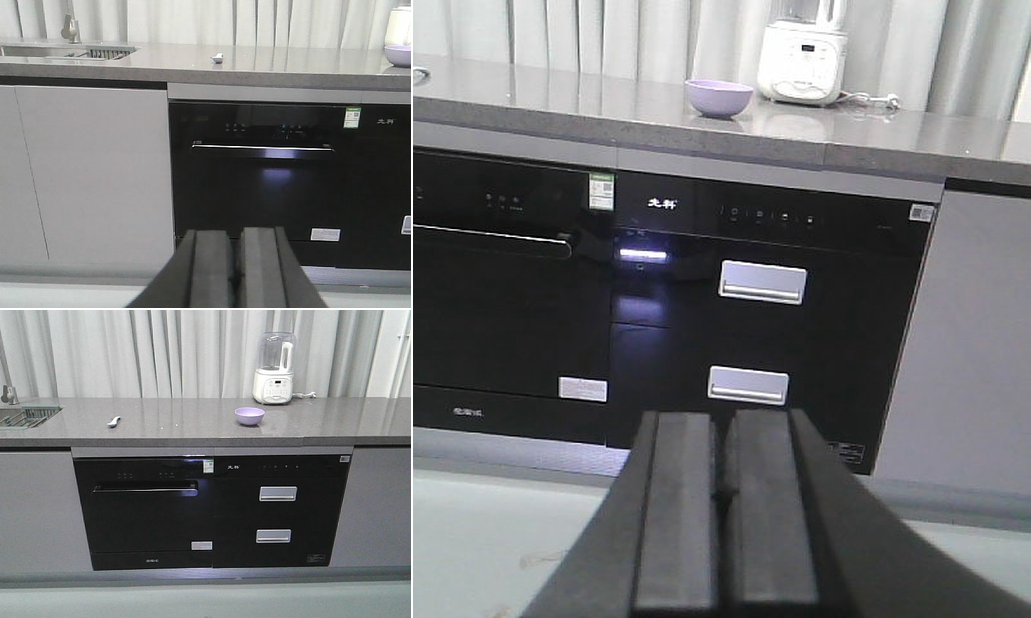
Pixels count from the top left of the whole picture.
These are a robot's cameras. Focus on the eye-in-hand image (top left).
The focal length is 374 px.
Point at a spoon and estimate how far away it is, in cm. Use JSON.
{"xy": [217, 58], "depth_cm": 120.5}
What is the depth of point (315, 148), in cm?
115.7
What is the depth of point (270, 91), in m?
1.120
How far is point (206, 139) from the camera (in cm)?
117.4
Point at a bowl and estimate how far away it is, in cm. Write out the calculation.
Location: (405, 55)
Opposite edges: (406, 46), (406, 67)
Apparent size = 67 - 46 = 21 px
Actual size ~ 6.7 cm
Depth = focal length * actual size / apparent size = 374 * 6.7 / 21 = 119.3 cm
